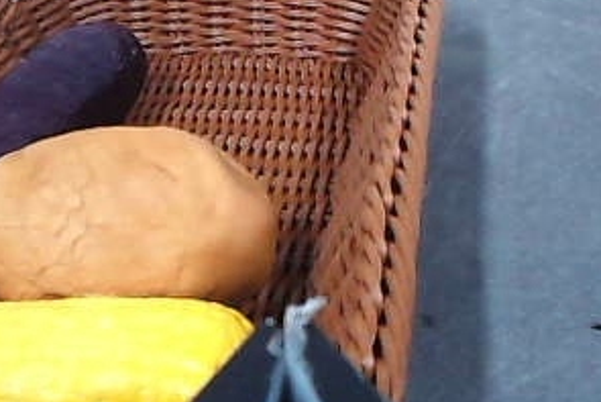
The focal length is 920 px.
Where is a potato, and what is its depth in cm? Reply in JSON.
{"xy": [98, 211], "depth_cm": 23.9}
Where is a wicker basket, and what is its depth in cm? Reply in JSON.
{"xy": [288, 33], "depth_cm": 40.7}
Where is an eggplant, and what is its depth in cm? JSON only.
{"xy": [80, 78], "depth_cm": 33.3}
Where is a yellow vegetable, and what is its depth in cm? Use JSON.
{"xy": [92, 368], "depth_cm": 21.4}
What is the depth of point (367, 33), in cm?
39.1
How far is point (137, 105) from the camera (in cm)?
38.6
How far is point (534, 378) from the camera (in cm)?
26.9
